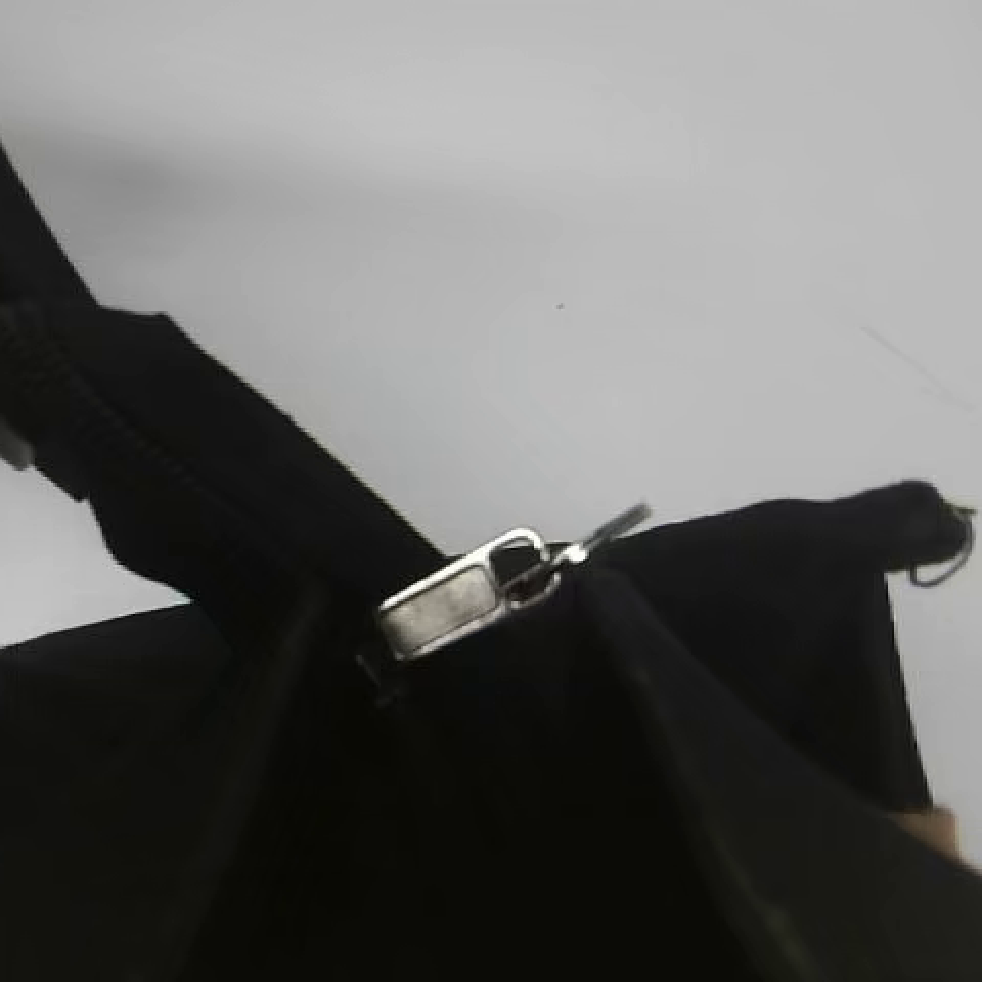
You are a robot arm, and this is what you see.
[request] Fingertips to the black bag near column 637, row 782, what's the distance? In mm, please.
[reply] 36
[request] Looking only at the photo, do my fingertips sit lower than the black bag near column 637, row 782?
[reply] no
